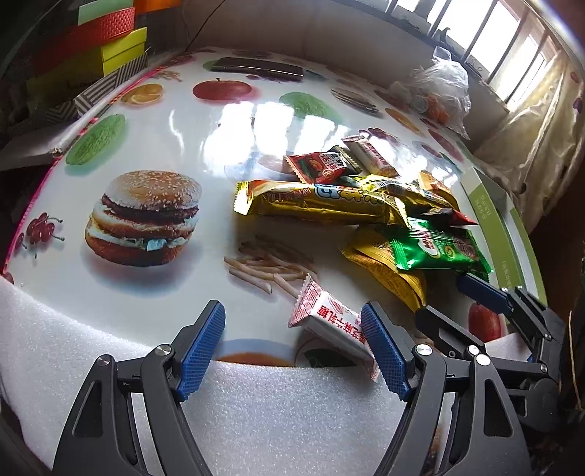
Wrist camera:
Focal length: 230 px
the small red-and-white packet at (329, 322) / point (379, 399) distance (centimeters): 6.6
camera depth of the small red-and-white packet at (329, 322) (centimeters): 11.4
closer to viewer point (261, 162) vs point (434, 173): point (261, 162)
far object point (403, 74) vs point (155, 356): point (403, 74)
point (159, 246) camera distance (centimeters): 12.8
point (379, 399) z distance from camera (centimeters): 10.9
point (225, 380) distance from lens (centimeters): 10.0
